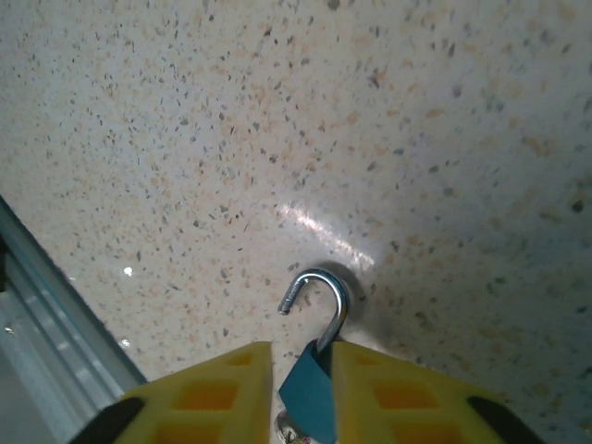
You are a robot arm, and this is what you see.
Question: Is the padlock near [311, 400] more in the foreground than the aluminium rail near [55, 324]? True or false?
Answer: True.

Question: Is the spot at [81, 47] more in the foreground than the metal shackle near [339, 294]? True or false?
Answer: False.

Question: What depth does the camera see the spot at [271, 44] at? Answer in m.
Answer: Approximately 0.110 m.

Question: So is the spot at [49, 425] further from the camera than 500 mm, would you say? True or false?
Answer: False.

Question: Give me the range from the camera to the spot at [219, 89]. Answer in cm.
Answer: Approximately 12.5 cm.

